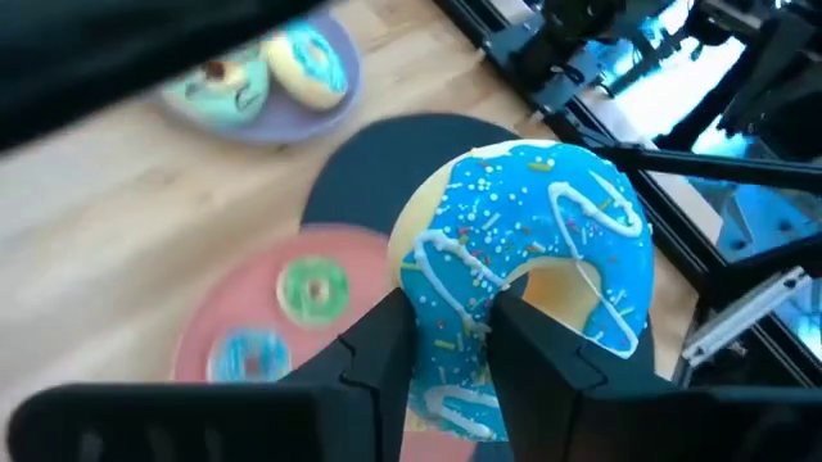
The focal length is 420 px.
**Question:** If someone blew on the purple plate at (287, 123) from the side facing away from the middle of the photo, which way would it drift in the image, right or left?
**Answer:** right

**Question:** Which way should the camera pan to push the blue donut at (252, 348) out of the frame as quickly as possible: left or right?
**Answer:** right

